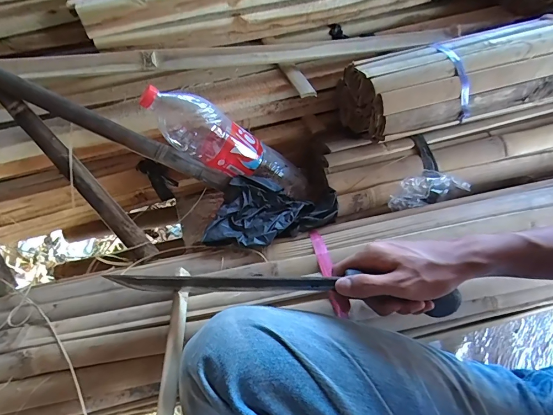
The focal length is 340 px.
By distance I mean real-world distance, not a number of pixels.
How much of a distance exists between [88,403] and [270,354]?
0.264 m

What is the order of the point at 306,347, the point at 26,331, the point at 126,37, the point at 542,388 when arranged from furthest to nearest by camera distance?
the point at 126,37
the point at 26,331
the point at 542,388
the point at 306,347

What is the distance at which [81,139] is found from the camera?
51.5 centimetres

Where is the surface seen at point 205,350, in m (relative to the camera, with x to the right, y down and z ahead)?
(-0.064, 0.128, 0.308)

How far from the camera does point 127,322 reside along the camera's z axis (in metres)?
0.428

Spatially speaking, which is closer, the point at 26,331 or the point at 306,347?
the point at 306,347

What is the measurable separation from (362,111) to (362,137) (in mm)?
46

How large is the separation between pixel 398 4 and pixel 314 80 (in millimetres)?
264

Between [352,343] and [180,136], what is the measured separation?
38.7 centimetres

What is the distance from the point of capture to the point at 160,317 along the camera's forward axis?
42.9 centimetres

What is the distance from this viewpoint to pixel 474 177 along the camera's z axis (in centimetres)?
57.5

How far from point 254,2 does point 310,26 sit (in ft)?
0.389

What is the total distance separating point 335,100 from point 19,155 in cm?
51.4

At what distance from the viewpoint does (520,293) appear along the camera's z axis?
460 millimetres

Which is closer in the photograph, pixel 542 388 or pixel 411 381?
pixel 411 381

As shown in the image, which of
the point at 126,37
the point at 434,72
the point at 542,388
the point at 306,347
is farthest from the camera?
the point at 126,37

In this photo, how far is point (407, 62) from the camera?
1.712ft

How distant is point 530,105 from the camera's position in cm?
57.7

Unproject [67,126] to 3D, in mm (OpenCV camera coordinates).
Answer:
(-316, -123, 518)

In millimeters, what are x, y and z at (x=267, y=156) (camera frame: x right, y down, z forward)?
(-14, -86, 580)

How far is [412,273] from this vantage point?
341 mm

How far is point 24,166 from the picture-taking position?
0.535 m
